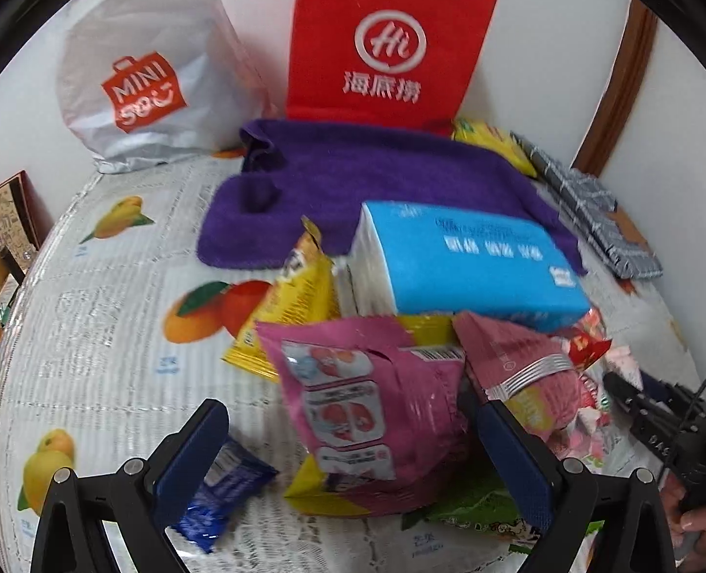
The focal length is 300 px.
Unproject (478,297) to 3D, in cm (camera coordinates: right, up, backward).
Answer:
(6.4, -0.5, -14.3)

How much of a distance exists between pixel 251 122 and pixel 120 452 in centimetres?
33.3

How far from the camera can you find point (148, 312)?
0.554 ft

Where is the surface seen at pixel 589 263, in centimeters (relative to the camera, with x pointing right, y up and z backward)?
(30.4, 3.9, -29.9)

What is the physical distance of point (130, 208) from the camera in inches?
9.28

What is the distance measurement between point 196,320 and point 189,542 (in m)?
0.132

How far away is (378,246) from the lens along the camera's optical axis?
0.156 metres

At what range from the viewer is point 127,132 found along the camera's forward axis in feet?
0.785

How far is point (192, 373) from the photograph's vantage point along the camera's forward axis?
0.149m

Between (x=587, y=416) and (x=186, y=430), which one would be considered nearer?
(x=186, y=430)

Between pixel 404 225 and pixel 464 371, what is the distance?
88 mm

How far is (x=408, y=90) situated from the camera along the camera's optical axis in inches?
12.40

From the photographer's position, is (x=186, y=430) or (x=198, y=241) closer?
(x=186, y=430)

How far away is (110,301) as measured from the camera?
167 mm

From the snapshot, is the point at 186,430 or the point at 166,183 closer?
the point at 186,430

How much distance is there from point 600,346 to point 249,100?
0.416 meters

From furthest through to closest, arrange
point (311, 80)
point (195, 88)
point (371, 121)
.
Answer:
point (371, 121)
point (311, 80)
point (195, 88)

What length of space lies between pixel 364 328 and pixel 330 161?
26.3cm

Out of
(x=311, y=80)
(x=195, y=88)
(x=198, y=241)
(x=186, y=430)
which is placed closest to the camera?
(x=186, y=430)

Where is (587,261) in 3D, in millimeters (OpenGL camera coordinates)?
(302, 41, -301)

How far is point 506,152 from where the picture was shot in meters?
0.409

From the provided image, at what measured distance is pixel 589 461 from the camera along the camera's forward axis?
11.7 centimetres

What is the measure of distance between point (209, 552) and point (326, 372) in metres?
0.107
